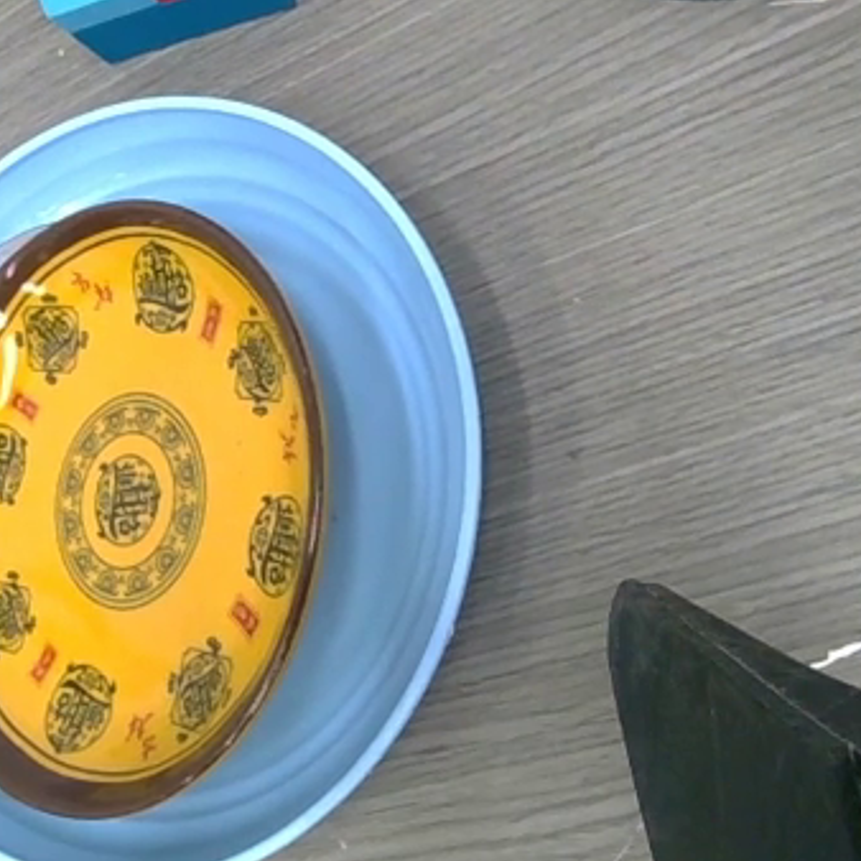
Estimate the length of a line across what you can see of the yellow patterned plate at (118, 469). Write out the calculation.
Actual size ≈ 14.8 cm
Opposite edges: (115, 205), (115, 813)
Size in the image = 813 − 205 = 608 px
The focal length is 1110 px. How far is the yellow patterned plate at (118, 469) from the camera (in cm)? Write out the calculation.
Distance from the camera = focal length × actual size / size in the image = 1110 × 14.8 / 608 = 27.0 cm
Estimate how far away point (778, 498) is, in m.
0.23
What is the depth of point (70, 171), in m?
0.30
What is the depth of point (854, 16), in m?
0.23
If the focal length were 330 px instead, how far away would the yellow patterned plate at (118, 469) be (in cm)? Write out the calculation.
Distance from the camera = focal length × actual size / size in the image = 330 × 14.8 / 608 = 8.0 cm
